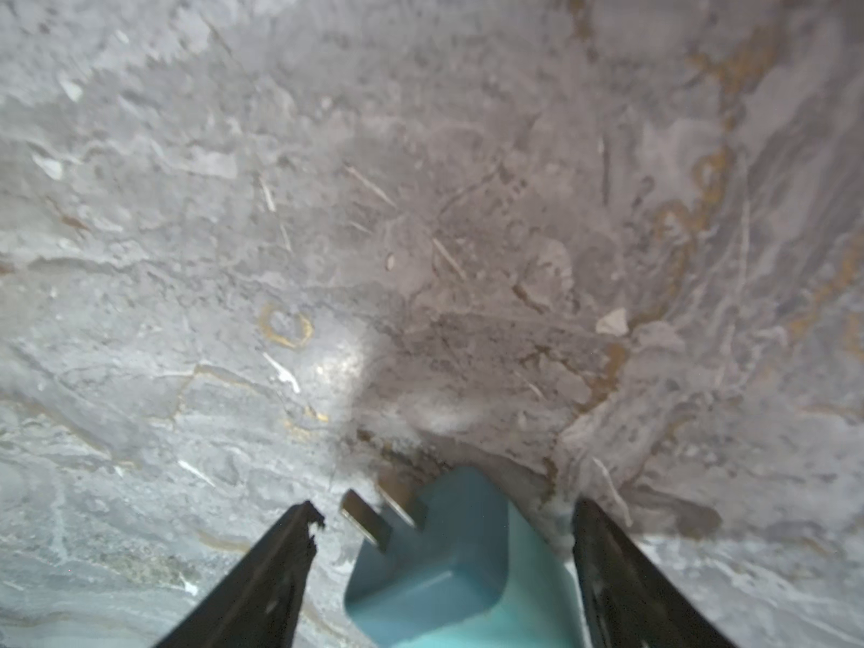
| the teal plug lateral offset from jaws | right 0.002 m |
